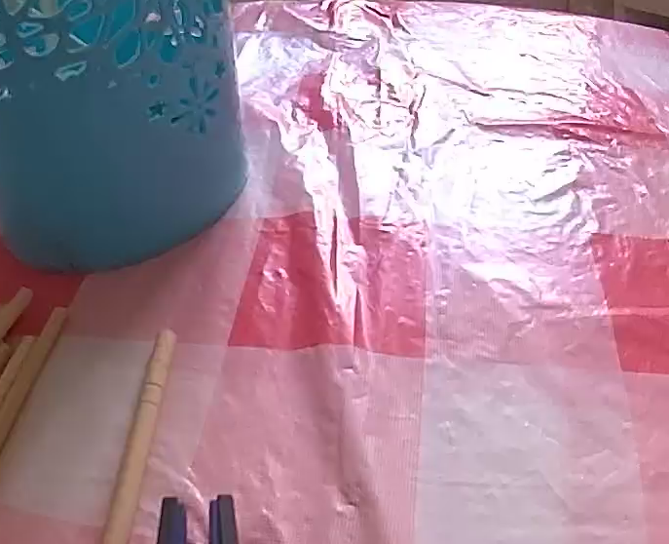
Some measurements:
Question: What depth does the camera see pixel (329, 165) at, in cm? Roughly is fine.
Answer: Its depth is about 22 cm.

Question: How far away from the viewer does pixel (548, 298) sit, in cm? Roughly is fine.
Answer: Estimated at 17 cm.

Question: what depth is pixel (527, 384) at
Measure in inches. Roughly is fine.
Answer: Roughly 6 in from the viewpoint.

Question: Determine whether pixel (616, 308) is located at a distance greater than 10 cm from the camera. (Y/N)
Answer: Y.

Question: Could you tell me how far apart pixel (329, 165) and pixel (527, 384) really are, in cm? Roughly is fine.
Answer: It comes to 11 cm.

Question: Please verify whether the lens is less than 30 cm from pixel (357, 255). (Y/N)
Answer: Y.

